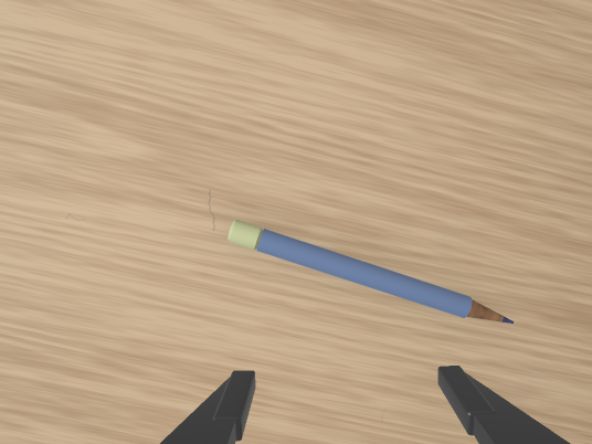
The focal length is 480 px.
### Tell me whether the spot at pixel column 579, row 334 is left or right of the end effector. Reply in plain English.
Looks like right.

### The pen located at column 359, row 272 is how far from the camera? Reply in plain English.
It's roughly 184 mm from the lens.

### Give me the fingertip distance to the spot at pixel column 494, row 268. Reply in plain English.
The gap is 79 mm.

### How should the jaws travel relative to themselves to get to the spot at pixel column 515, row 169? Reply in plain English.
Shift 69 mm to the right, 70 mm up and 40 mm forward.

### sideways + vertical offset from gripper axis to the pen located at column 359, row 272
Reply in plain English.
About 6 mm to the right and 31 mm up.

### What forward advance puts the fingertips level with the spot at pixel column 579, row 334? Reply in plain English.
39 mm along the approach axis.

